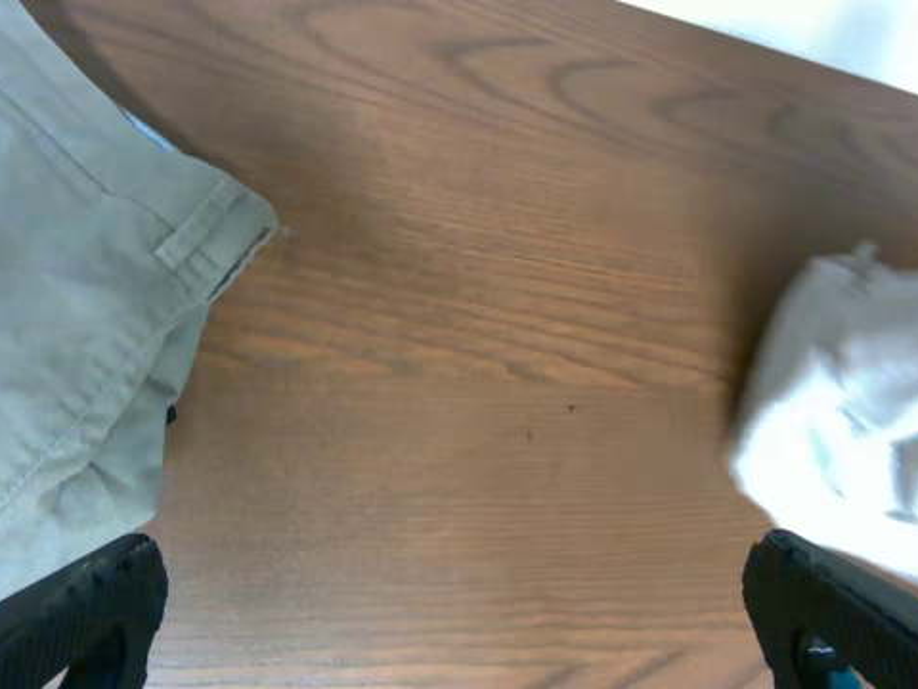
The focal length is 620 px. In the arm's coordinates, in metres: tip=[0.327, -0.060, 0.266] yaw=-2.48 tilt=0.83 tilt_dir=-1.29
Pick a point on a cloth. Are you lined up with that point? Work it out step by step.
Cloth: at (46, 240)
Where the gripper would land if lowered vertically: (263, 539)
Offset right in the image ≈ -0.102 m
Offset up in the image ≈ 0.108 m
Image right, in the arm's axes = (cos(yaw), sin(yaw)) = (cos(-2.48), sin(-2.48)) = (-0.789, -0.614)
Image up, in the arm's axes = (-sin(yaw), cos(yaw)) = (0.614, -0.789)
Move = offset right · image right + offset up · image up = -0.102 · (-0.789, -0.614) + 0.108 · (0.614, -0.789) = (0.147, -0.023) m
Target = tip + move = (0.327, -0.060) + (0.147, -0.023) = (0.474, -0.083) m
Length of the move = √(0.147² + (-0.023)²) = 0.149 m
Lined up (within 0.02 m)? 0.149 ≥ 0.02, so no
